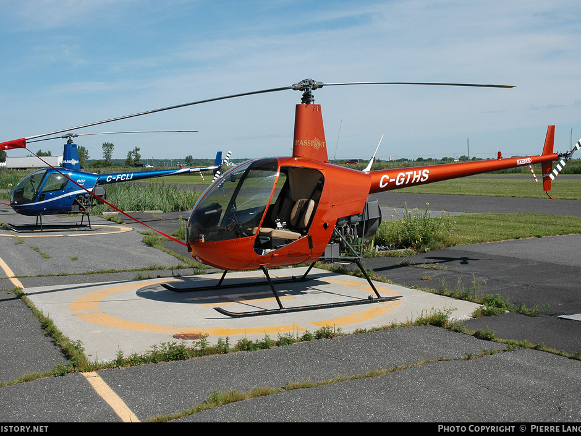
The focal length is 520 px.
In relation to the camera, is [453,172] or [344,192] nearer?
[344,192]

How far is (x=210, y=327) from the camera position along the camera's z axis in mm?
6533

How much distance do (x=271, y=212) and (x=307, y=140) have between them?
134cm

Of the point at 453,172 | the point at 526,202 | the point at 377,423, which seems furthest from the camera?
the point at 526,202

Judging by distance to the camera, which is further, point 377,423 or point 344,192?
point 344,192

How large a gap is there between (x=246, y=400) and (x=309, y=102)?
5.16 metres

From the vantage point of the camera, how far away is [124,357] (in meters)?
5.35

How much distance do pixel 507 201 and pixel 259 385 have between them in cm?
2419

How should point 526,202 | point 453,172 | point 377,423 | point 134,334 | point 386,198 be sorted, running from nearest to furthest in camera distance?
1. point 377,423
2. point 134,334
3. point 453,172
4. point 526,202
5. point 386,198

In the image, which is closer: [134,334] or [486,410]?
[486,410]

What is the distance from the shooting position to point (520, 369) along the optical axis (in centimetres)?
500

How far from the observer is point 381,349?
222 inches

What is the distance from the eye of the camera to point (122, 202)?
2515 centimetres

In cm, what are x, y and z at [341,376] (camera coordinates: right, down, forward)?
(48, 149, 490)

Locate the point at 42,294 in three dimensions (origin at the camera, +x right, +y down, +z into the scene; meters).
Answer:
(-3.89, 1.20, 8.21)

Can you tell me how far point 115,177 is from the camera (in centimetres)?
1995

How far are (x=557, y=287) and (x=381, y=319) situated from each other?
340cm

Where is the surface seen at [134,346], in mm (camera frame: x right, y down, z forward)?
(-1717, 1414, 5740)

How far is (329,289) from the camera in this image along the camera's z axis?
8.79m

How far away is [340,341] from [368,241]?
6.71 metres

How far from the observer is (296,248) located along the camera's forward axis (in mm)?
7664

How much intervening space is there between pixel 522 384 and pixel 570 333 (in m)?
1.84

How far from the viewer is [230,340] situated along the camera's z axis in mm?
5989
